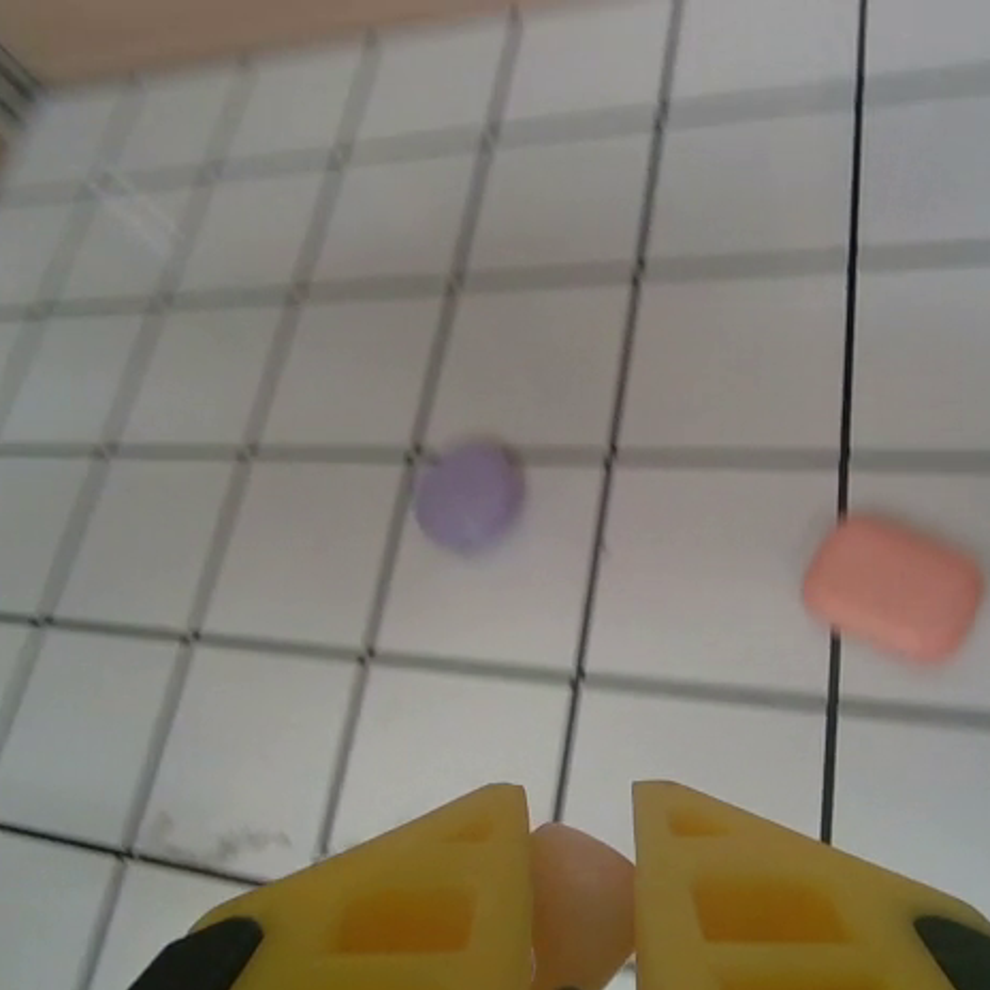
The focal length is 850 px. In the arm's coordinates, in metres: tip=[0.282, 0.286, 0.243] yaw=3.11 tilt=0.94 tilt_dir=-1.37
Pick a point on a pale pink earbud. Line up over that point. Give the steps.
Pale pink earbud: at (577, 892)
Going straight down, the gripper lands at: (589, 833)
Error right in the image ≈ -0.002 m
Error up in the image ≈ -0.006 m
Image right, in the arm's axes = (cos(yaw), sin(yaw)) = (cos(3.11), sin(3.11)) = (-1.000, 0.032)
Image up, in the arm's axes = (-sin(yaw), cos(yaw)) = (-0.032, -1.000)
Move = error right · image right + error up · image up = -0.002 · (-1.000, 0.032) + (-0.006) · (-0.032, -1.000) = (0.002, 0.006) m
Target = tip + move = (0.282, 0.286) + (0.002, 0.006) = (0.284, 0.292) m
Distance to move = √(0.002² + 0.006²) = 0.006 m
Already lined up (within 0.02 m)? 0.006 < 0.02, so yes
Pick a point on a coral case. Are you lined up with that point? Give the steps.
Coral case: at (897, 592)
Going straight down, the gripper lands at: (589, 833)
Error right in the image ≈ 0.053 m
Error up in the image ≈ 0.096 m
Image right, in the arm's axes = (cos(yaw), sin(yaw)) = (cos(3.11), sin(3.11)) = (-1.000, 0.032)
Image up, in the arm's axes = (-sin(yaw), cos(yaw)) = (-0.032, -1.000)
Move = error right · image right + error up · image up = 0.053 · (-1.000, 0.032) + 0.096 · (-0.032, -1.000) = (-0.056, -0.094) m
Target = tip + move = (0.282, 0.286) + (-0.056, -0.094) = (0.226, 0.192) m
Distance to move = √((-0.056)² + (-0.094)²) = 0.109 m
Lined up (within 0.02 m)? 0.109 ≥ 0.02, so no
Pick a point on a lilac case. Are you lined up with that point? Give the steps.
Lilac case: at (470, 491)
Going straight down, the gripper lands at: (589, 833)
Error right in the image ≈ -0.114 m
Error up in the image ≈ 0.162 m
Image right, in the arm's axes = (cos(yaw), sin(yaw)) = (cos(3.11), sin(3.11)) = (-1.000, 0.032)
Image up, in the arm's axes = (-sin(yaw), cos(yaw)) = (-0.032, -1.000)
Move = error right · image right + error up · image up = -0.114 · (-1.000, 0.032) + 0.162 · (-0.032, -1.000) = (0.109, -0.166) m
Target = tip + move = (0.282, 0.286) + (0.109, -0.166) = (0.391, 0.120) m
Distance to move = √(0.109² + (-0.166)²) = 0.199 m
Lined up (within 0.02 m)? 0.199 ≥ 0.02, so no
